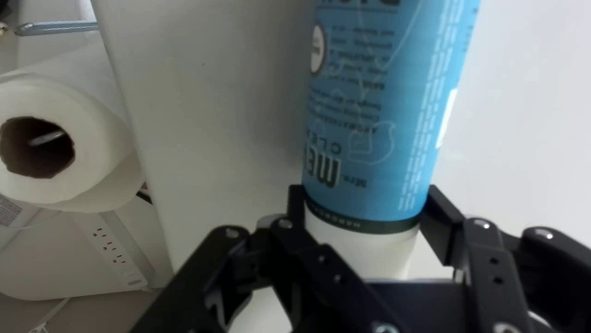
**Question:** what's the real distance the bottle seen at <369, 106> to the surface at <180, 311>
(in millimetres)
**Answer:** 88 mm

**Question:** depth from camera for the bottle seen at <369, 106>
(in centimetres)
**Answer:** 12 cm

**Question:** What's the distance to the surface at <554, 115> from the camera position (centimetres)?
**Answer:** 18 cm

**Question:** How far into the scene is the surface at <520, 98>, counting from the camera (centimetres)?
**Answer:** 18 cm

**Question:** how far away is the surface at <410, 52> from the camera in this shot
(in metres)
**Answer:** 0.11 m

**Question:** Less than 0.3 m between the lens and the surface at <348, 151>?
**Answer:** Yes

